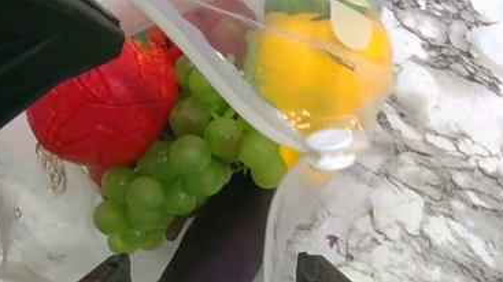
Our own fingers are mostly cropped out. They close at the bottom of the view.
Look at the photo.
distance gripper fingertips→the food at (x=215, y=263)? 11.6 cm
